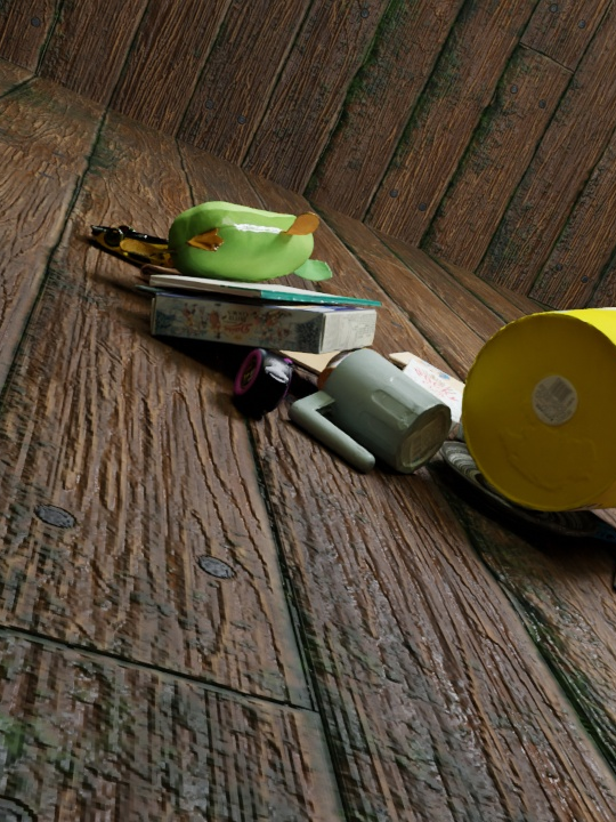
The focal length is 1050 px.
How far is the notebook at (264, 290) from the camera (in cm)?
111.1
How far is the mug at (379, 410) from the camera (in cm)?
99.3
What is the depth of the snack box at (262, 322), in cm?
109.2
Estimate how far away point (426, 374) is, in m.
1.409
